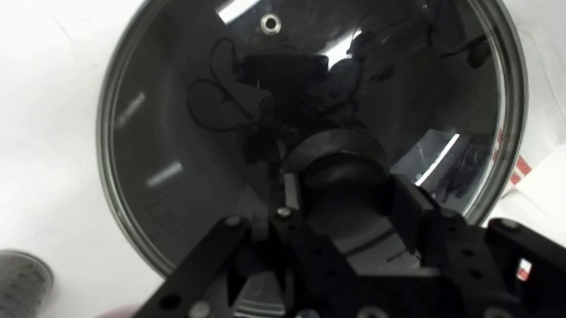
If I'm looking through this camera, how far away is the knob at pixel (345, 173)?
I'd say 15.9 centimetres.
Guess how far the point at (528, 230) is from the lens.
That's 11.6 centimetres.
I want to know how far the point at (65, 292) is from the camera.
Approximately 33.9 centimetres.
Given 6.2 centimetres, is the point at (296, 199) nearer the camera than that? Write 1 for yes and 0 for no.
0
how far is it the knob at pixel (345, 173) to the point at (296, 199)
Roughly 3.4 centimetres in a straight line.
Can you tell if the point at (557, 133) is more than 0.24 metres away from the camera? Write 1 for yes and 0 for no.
1
